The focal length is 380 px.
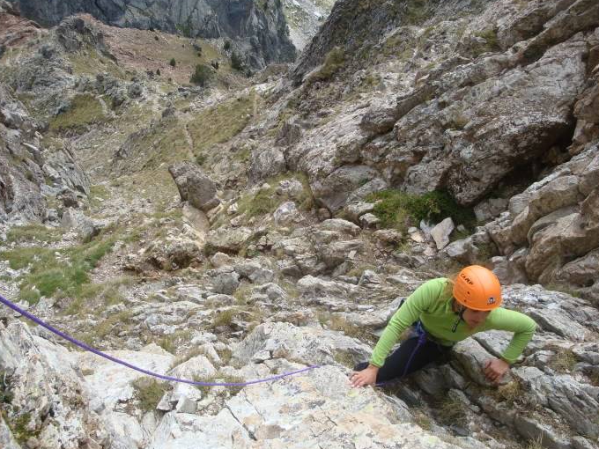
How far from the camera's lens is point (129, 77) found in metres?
63.0

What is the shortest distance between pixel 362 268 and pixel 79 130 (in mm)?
52326

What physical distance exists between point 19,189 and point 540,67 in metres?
22.6

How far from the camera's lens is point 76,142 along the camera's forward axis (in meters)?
48.2

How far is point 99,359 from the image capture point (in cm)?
626

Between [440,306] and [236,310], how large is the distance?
4.34 meters

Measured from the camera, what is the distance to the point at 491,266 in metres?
7.98

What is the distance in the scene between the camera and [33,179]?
21.5m

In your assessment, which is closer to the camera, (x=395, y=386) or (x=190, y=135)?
(x=395, y=386)

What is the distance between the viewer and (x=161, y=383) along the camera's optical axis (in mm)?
5250

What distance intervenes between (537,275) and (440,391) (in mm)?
3142

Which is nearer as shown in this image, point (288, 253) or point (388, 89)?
point (288, 253)

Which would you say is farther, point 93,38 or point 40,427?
point 93,38

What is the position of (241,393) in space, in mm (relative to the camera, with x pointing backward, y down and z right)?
(-5067, 2203, -756)

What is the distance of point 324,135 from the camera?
16.2 meters

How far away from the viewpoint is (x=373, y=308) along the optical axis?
7611 mm

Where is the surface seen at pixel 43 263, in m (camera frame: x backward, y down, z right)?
(-13.30, 1.37, -9.02)

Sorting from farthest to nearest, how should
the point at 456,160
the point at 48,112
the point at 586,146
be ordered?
the point at 48,112 > the point at 456,160 > the point at 586,146

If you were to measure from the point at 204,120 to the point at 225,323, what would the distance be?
1312 inches

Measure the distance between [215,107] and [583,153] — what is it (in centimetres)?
3676

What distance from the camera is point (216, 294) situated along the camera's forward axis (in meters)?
9.58

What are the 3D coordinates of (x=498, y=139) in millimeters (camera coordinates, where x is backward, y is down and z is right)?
(-9515, -2101, 4880)

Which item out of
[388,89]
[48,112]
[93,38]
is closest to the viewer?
[388,89]
